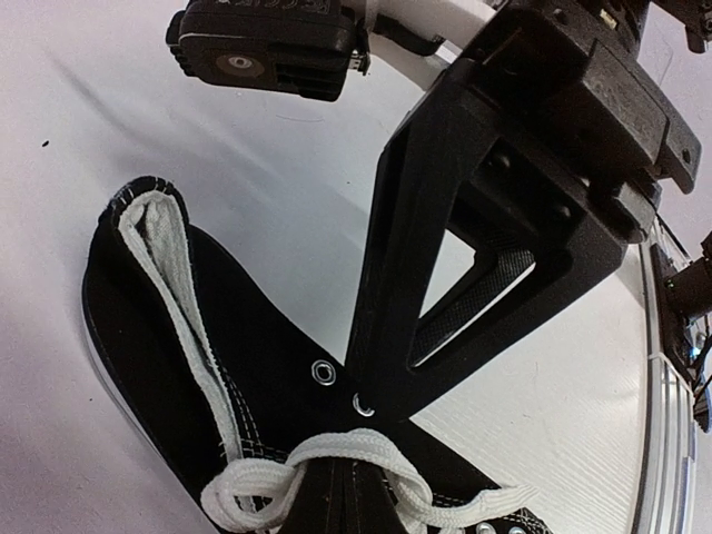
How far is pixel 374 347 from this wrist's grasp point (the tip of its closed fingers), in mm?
30

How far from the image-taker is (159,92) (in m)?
0.204

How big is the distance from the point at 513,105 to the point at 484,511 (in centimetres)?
12.6

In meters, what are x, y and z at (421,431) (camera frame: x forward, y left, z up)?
(0.128, -0.027, -0.063)

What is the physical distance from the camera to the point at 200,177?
184mm

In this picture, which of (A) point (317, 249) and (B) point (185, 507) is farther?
(A) point (317, 249)

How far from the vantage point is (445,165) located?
0.083 m

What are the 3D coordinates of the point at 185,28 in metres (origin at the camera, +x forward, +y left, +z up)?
(0.083, 0.044, 0.063)

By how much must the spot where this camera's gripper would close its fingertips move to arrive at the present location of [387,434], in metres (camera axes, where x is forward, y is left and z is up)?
(0.026, -0.014, -0.008)

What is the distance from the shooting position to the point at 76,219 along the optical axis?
14.3 cm

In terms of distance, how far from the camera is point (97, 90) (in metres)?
0.185

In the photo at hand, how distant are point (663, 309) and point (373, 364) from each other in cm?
40.8

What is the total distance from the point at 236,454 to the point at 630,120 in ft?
0.410

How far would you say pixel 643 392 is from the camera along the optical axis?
252mm

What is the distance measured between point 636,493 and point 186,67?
1.221 ft

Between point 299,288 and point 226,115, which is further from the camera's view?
point 226,115

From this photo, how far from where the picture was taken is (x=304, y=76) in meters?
0.101

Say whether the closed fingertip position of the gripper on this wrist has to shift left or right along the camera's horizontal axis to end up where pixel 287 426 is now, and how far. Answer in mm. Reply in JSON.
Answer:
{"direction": "left", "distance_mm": 18}

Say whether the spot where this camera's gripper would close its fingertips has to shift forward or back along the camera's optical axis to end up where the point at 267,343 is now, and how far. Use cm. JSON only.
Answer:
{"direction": "forward", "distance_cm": 2.3}

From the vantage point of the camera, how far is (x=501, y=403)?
18.5 centimetres

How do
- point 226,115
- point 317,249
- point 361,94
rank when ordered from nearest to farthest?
point 317,249
point 226,115
point 361,94

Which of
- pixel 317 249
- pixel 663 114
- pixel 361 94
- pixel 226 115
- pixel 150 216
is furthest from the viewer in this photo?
pixel 361 94

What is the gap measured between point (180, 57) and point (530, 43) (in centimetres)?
9.8

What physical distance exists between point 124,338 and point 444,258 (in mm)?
179

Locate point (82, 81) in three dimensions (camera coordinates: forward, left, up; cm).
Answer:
(18.4, 17.0, 11.5)

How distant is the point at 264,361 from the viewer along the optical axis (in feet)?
0.367
